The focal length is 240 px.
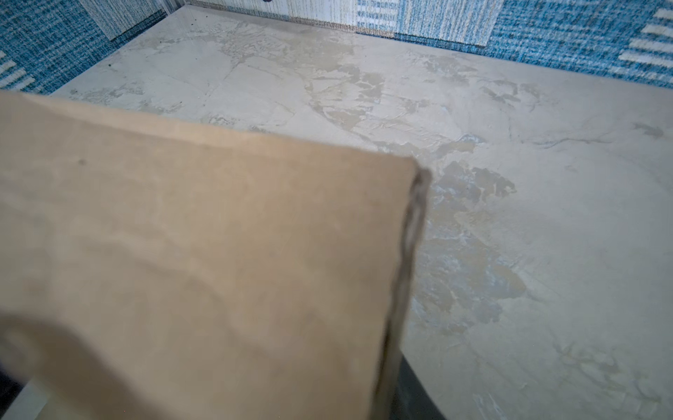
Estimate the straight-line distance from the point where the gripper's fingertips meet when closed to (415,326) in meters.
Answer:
0.10

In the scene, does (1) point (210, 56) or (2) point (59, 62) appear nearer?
(1) point (210, 56)

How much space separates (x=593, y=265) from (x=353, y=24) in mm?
419

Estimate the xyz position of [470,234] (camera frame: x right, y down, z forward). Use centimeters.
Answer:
(11.3, 2.1, 19.4)

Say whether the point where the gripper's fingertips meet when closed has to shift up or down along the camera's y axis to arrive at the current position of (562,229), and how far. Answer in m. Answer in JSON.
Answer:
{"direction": "up", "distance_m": 0.034}

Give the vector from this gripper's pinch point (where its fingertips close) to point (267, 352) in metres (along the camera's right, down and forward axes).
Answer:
(-0.039, 0.034, 0.052)

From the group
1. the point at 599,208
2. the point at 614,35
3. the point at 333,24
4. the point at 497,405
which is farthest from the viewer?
the point at 333,24

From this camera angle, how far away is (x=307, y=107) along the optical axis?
0.951ft

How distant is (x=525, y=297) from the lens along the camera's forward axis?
16.8 centimetres

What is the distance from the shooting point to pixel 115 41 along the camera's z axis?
47.9 cm

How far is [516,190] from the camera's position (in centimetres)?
20.9

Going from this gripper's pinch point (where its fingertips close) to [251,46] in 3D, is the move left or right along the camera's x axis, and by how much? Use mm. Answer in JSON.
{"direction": "left", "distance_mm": 128}

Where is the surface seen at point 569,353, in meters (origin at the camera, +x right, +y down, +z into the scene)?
(0.151, 0.087, 0.151)

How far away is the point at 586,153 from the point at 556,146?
0.03m

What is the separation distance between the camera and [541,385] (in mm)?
145

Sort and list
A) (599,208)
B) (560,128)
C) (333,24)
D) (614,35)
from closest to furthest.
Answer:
(599,208)
(560,128)
(614,35)
(333,24)

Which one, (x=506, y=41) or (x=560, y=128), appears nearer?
(x=560, y=128)

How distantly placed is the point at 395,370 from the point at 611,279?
0.20 metres

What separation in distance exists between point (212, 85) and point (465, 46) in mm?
365

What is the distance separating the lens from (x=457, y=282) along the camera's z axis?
17.7 centimetres

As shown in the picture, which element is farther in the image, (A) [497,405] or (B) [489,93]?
(B) [489,93]

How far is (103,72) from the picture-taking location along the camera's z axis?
15.18 inches

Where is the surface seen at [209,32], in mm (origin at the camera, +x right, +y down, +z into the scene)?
(-216, -287, 414)

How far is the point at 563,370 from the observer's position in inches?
5.80

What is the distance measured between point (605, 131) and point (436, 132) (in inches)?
6.17

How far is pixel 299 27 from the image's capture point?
38.9 cm

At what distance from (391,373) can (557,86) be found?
0.35 m
